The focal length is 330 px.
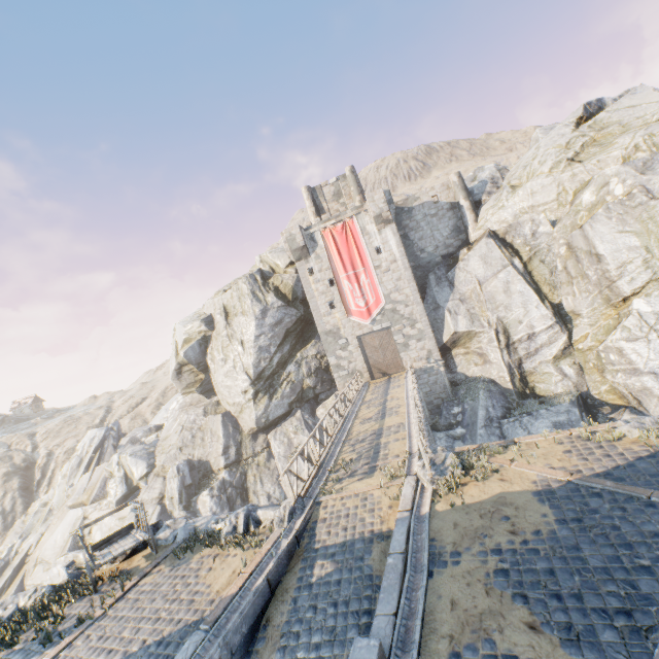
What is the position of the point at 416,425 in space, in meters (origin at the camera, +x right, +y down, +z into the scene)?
(2.70, 2.99, 10.23)

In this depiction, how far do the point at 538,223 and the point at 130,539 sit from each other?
2934cm

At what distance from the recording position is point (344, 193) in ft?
108

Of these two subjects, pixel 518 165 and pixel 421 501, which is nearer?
pixel 421 501

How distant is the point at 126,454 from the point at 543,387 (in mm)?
37042

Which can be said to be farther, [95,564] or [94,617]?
[95,564]

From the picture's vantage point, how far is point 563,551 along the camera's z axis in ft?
18.9

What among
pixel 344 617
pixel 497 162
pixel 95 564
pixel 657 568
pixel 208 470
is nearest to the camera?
pixel 657 568

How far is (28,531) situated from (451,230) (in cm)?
5006

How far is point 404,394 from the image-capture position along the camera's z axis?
775 inches

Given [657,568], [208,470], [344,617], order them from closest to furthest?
[657,568]
[344,617]
[208,470]

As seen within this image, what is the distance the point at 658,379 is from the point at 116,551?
23.4 meters

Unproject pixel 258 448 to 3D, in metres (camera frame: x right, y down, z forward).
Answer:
(-6.39, 10.77, 29.84)

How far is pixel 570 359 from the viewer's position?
2112 cm

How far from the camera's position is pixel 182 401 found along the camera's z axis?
37.2m

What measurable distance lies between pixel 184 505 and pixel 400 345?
22.2 meters

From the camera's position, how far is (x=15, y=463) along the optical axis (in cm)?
4456

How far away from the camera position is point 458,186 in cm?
2809

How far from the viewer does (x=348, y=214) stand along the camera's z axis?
1085 inches

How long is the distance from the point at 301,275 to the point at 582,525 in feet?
82.8

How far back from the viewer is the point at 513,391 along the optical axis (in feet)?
74.2

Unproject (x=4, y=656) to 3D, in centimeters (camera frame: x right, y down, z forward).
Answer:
(-792, 797, 803)

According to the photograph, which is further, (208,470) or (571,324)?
(208,470)
